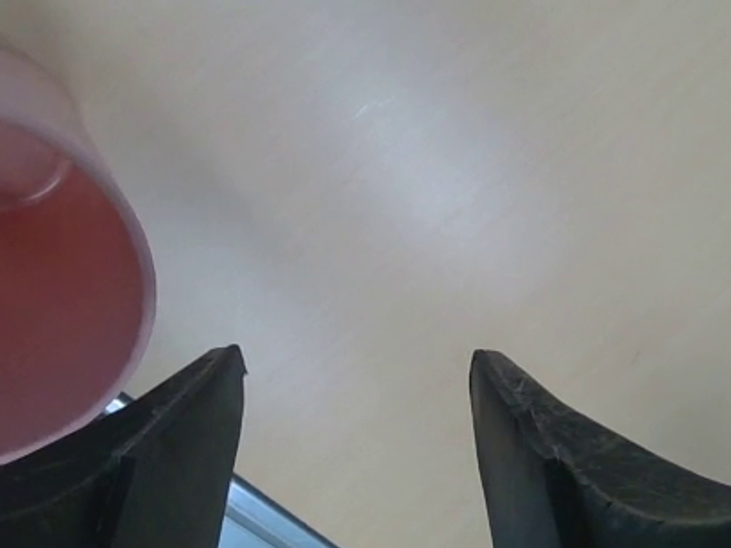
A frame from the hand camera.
Operator: If you measured from the camera, would the surface at (x=158, y=56) or the surface at (x=602, y=188) be closer?
A: the surface at (x=158, y=56) B: the surface at (x=602, y=188)
Robot: A
Operator: Work out how far the surface at (x=90, y=51) is from the camera's viewpoint.
A: 24.3 cm B: 43.8 cm C: 78.9 cm
Robot: A
Operator: From this vantage point, how far off is the surface at (x=298, y=445)?
A: 23.8 cm B: 35.6 cm C: 79.2 cm D: 53.1 cm
Robot: B
Operator: What depth does the camera see the surface at (x=570, y=341) at?
A: 75.9 cm B: 38.6 cm
Robot: B
Operator: How far away from the viewer does the surface at (x=110, y=135) sit?
A: 54.1 cm B: 12.2 cm C: 25.7 cm
Robot: C
